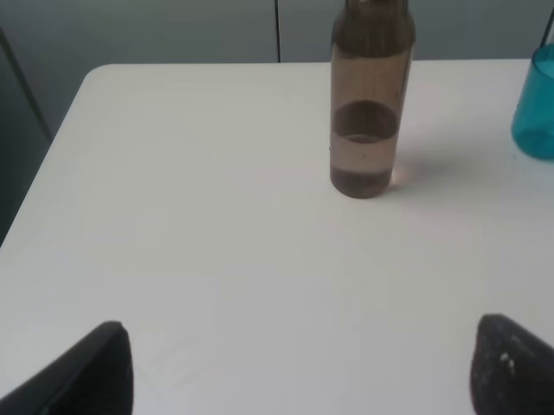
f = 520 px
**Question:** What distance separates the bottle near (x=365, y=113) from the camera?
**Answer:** 44.0 cm.

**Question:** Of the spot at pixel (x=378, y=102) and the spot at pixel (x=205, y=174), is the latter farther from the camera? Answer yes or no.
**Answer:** Yes.

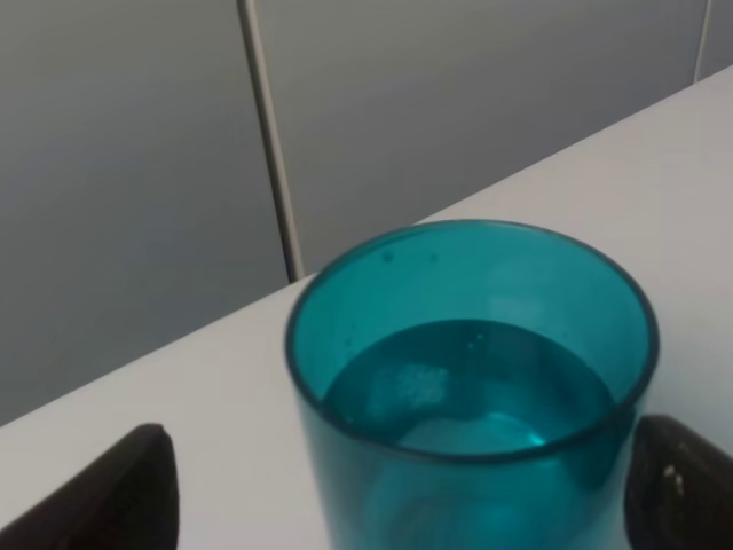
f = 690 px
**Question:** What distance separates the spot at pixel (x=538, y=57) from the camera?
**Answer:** 51.7 cm.

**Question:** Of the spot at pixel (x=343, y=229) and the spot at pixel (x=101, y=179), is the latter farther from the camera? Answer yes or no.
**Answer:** No.

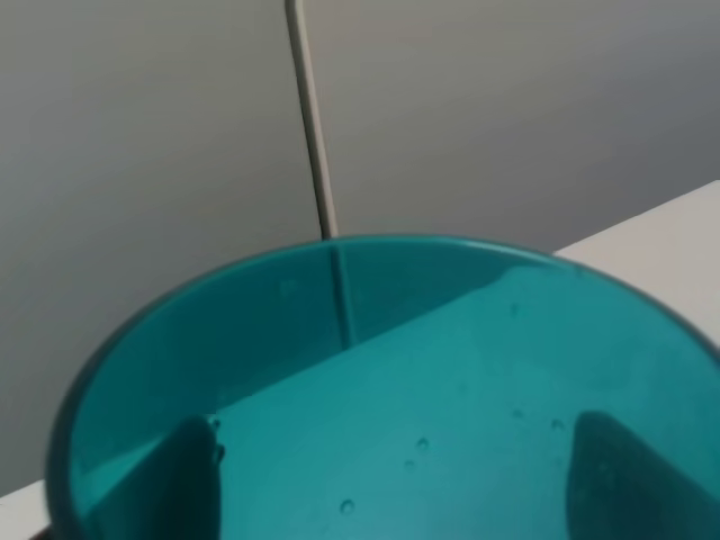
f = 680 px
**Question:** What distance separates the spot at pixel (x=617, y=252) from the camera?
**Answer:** 32.6 cm.

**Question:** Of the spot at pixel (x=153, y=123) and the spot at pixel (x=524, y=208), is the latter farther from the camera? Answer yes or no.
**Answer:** Yes.

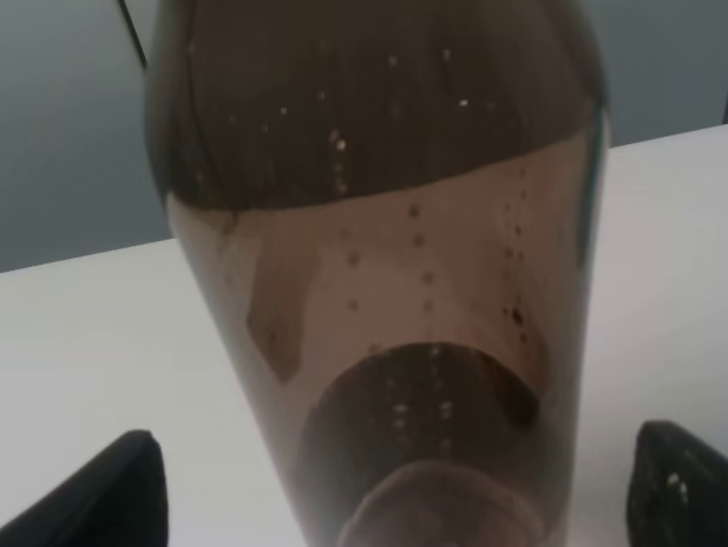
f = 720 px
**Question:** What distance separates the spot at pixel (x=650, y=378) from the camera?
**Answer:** 25.6 cm.

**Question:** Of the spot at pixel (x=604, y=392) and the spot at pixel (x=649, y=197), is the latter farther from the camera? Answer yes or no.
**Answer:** Yes.

